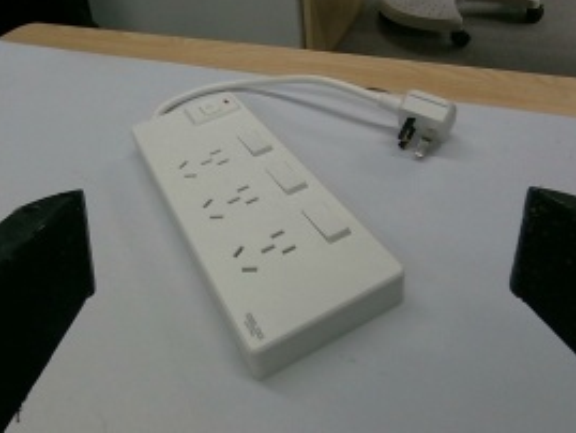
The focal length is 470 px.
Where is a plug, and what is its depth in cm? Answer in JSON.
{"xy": [427, 112], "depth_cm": 30.9}
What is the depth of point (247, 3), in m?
1.585
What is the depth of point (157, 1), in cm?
172.3
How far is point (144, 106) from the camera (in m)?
0.425
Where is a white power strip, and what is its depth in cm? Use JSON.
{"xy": [302, 277], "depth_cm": 22.9}
